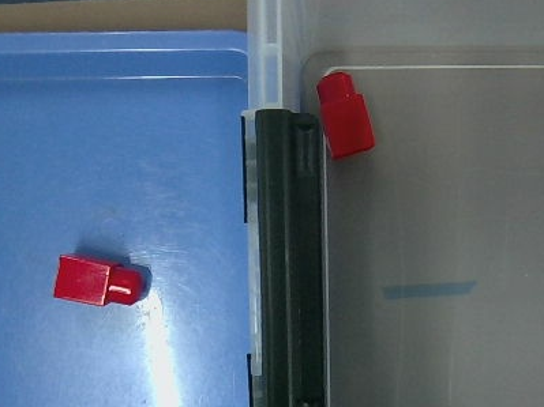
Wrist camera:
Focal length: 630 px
Measure the width of the red block at (96, 282) from the image. Answer in inches. 1.2 inches
Compute the depth of the blue tray at (56, 143) in camera coordinates. Answer in inches. 18.5 inches
Longest side of the red block at (96, 282) — how long in inches? 2.3 inches
please estimate depth for the red block at (96, 282)
Answer in inches. 17.8 inches
